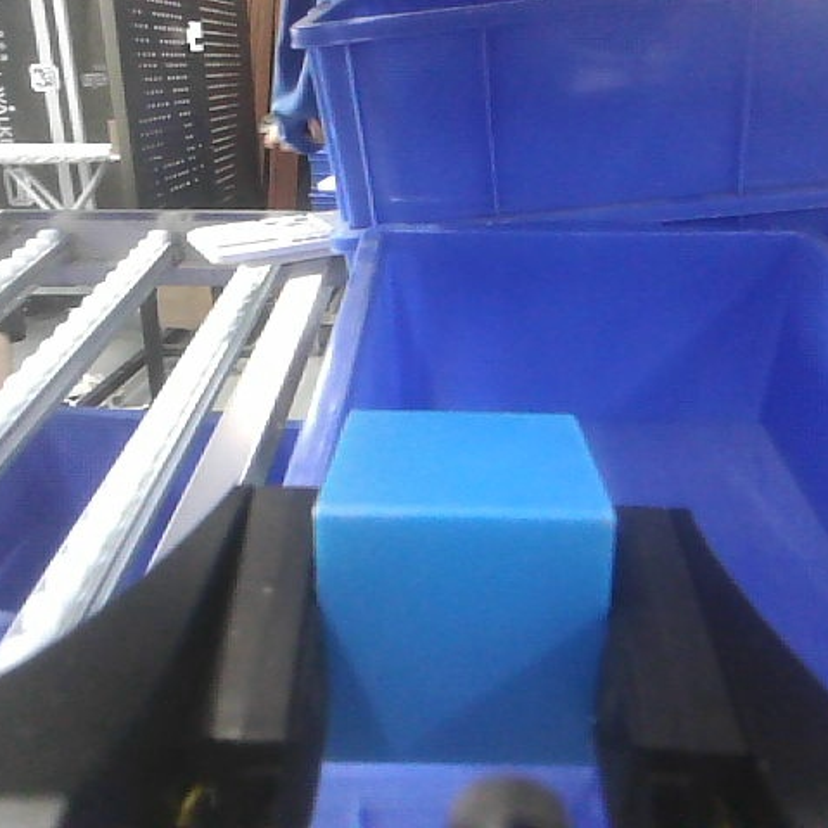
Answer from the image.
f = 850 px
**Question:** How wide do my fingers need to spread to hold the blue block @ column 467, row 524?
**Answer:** 3.4 cm

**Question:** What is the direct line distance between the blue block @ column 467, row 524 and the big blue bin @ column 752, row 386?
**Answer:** 65.8 cm

